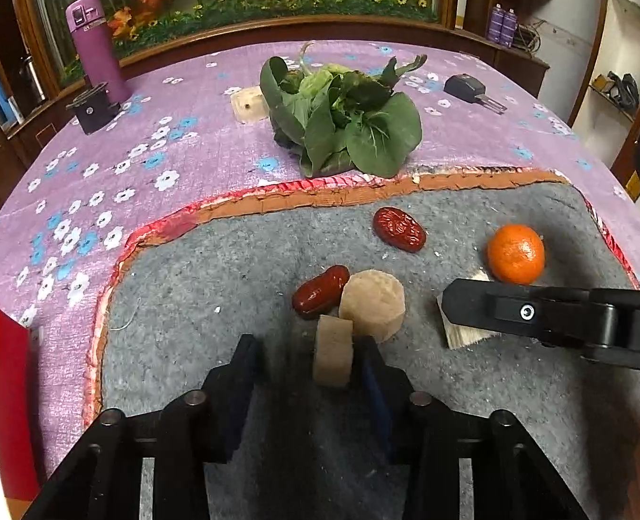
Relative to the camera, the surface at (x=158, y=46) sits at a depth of 799 mm.
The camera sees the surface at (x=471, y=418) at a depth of 68 mm.
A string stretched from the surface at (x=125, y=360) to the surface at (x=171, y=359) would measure 28 mm.
